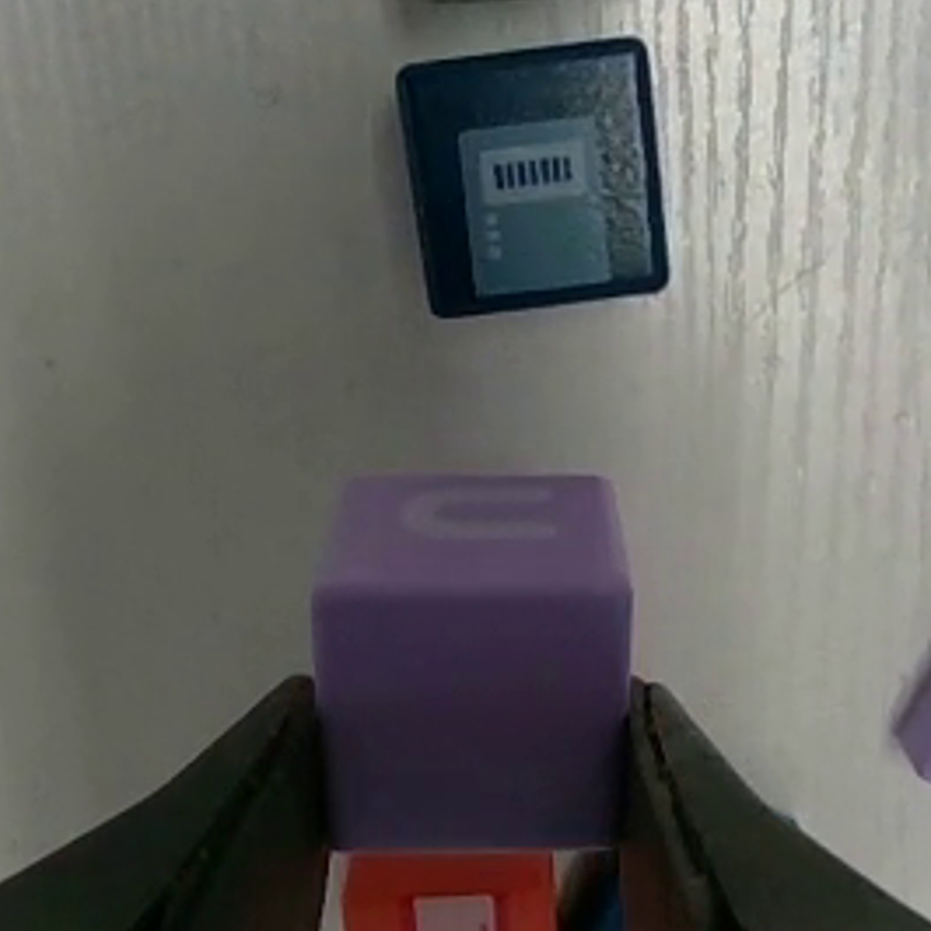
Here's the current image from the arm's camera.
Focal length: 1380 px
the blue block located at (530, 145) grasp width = 2.9 cm
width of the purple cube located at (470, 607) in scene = 2.9 cm
